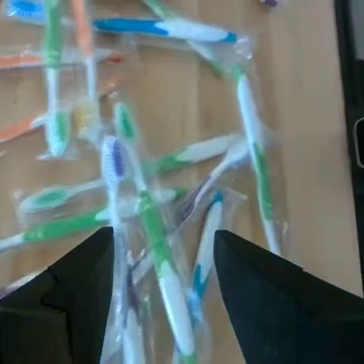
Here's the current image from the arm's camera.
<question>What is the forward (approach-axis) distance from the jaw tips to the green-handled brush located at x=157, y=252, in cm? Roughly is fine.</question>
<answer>11</answer>
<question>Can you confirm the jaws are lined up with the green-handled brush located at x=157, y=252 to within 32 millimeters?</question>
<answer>no</answer>
